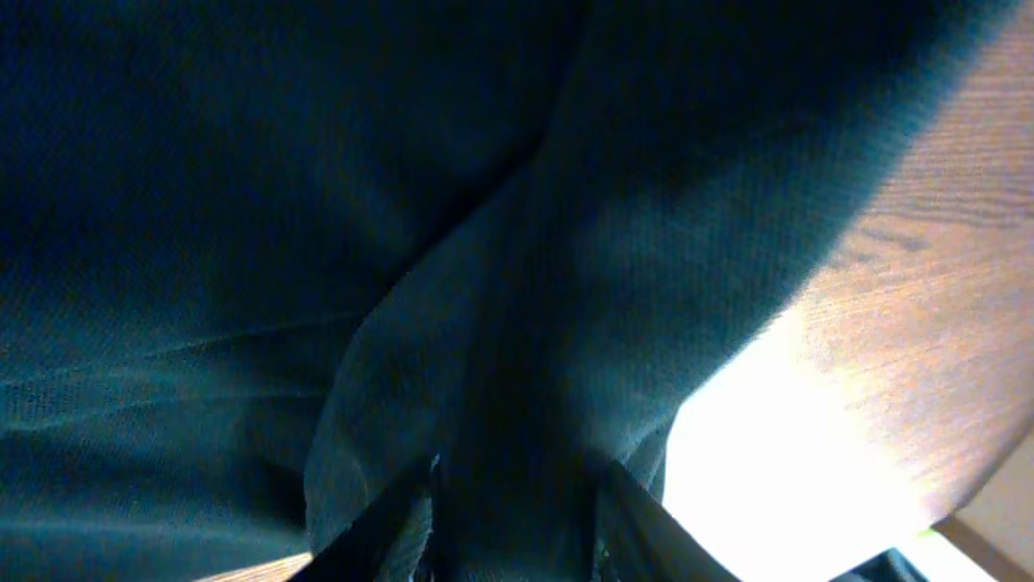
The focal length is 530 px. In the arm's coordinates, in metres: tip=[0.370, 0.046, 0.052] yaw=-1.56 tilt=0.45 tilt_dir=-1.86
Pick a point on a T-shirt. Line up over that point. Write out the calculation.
T-shirt: at (407, 228)
Going straight down, the gripper lands at: (443, 355)
Error right in the picture ≈ -0.002 m
Error up in the picture ≈ 0.026 m
Picture right, in the arm's axes = (cos(yaw), sin(yaw)) = (cos(-1.56), sin(-1.56)) = (0.011, -1.000)
Picture up, in the arm's axes = (-sin(yaw), cos(yaw)) = (1.000, 0.011)
Move = error right × picture right + error up × picture up = -0.002 × (0.011, -1.000) + 0.026 × (1.000, 0.011) = (0.026, 0.002) m
New position = tip + move = (0.370, 0.046) + (0.026, 0.002) = (0.396, 0.048) m
Distance to move = √(0.026² + 0.002²) = 0.026 m
Lined up before the move (within 0.02 m)? 0.026 ≥ 0.02, so no
